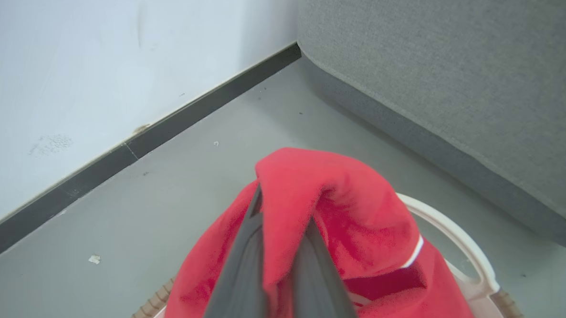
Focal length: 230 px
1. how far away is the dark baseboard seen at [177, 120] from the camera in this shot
Approximately 420 mm
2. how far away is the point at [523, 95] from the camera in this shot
Approximately 215 mm
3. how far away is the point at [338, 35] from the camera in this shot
Approximately 320 mm
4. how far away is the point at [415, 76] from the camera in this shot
Approximately 278 mm
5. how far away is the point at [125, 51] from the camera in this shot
Approximately 289 mm
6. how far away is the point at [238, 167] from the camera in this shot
Approximately 404 mm
